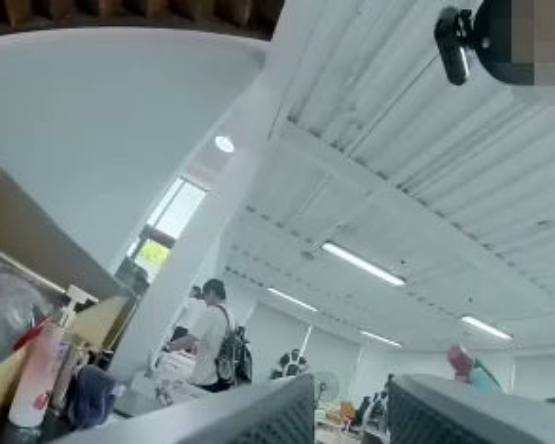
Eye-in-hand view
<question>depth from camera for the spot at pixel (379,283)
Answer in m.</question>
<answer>About 3.84 m.</answer>
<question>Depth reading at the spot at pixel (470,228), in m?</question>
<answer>About 2.39 m.</answer>
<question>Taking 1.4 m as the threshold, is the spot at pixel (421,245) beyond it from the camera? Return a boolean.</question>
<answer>True</answer>
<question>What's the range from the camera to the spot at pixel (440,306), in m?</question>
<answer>About 3.95 m.</answer>
